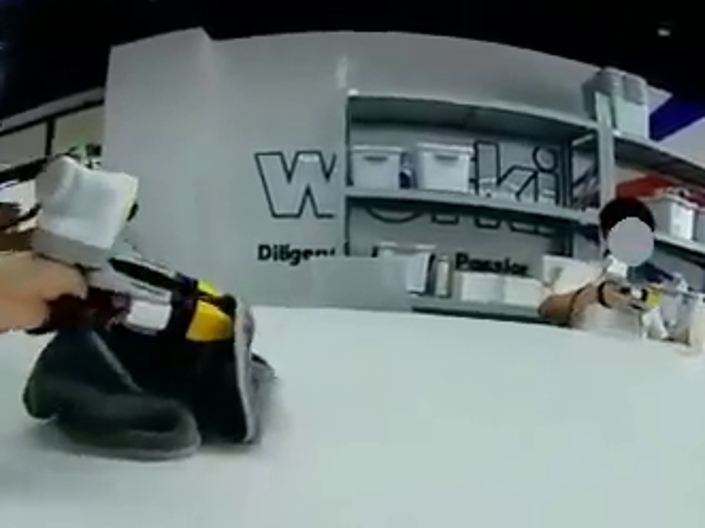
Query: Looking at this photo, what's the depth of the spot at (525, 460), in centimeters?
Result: The spot at (525, 460) sits about 32.7 cm away.
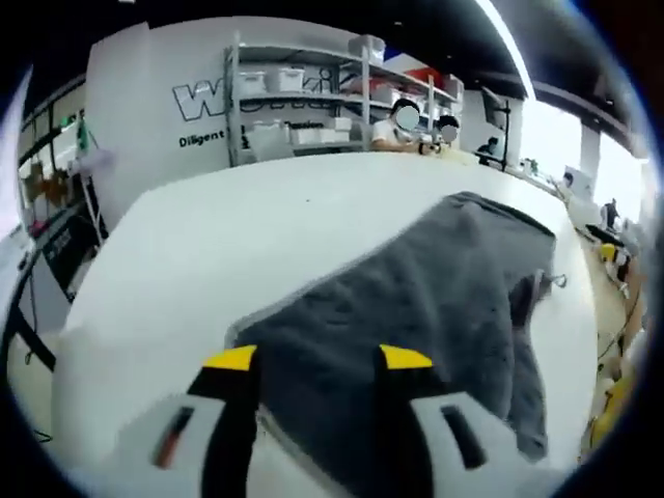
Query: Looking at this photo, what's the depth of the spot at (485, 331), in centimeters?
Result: The spot at (485, 331) sits about 13.9 cm away.
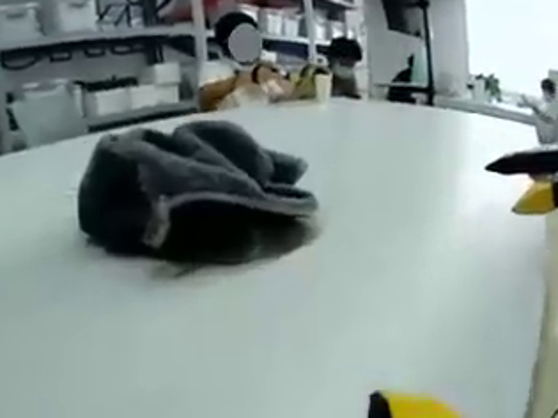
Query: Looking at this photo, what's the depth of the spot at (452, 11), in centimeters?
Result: The spot at (452, 11) sits about 501.7 cm away.
